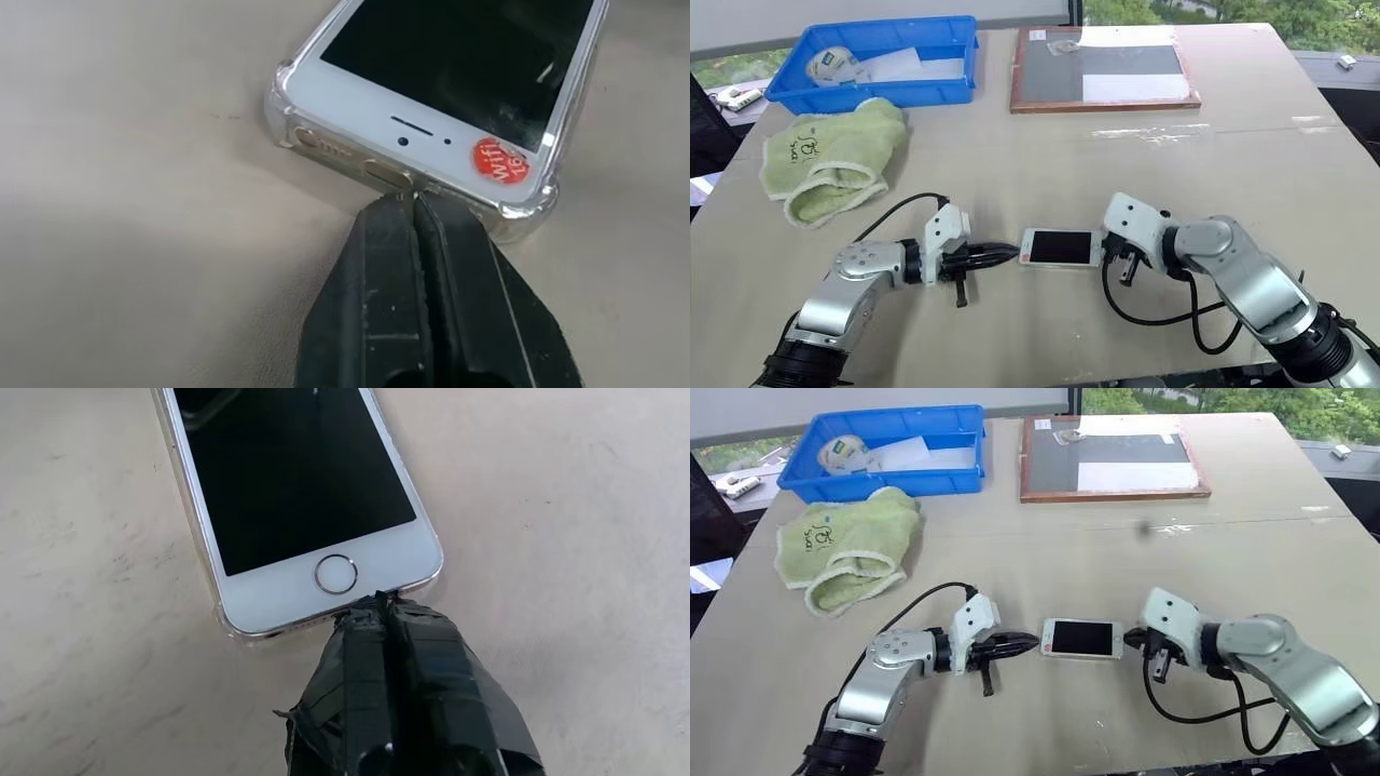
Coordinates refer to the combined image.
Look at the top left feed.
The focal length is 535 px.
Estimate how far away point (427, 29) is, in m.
0.13
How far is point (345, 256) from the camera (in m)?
0.07
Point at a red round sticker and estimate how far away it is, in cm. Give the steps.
Pixel: (498, 159)
Edge pixels: (472, 147), (523, 178)
Apparent size = √((523 − 472)² + (178 − 147)²) = 60 px
Actual size ≈ 1.2 cm
Distance from the camera = focal length × actual size ÷ apparent size = 535 × 1.2 ÷ 60 = 10.7 cm
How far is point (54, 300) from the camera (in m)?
0.09
